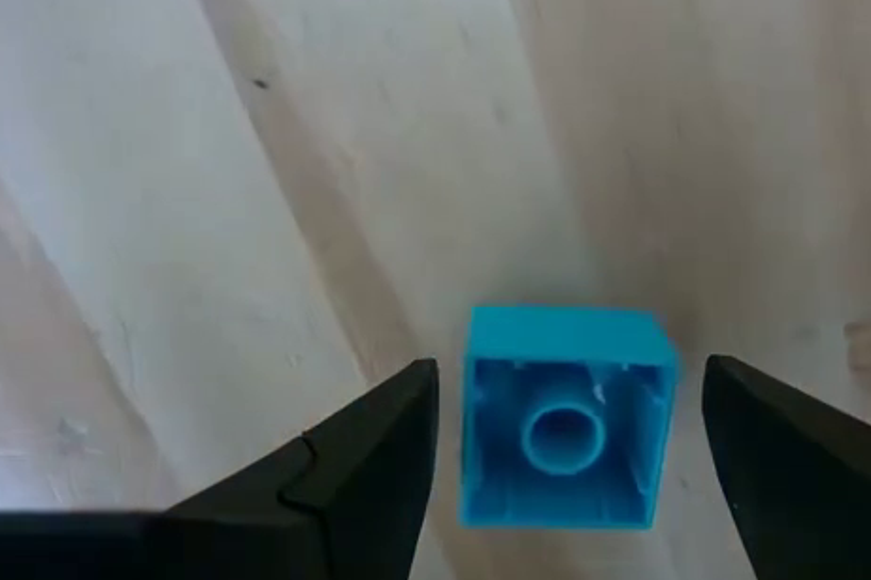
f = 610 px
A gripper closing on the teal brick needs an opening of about 3 centimeters.
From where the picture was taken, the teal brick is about 10 centimeters away.
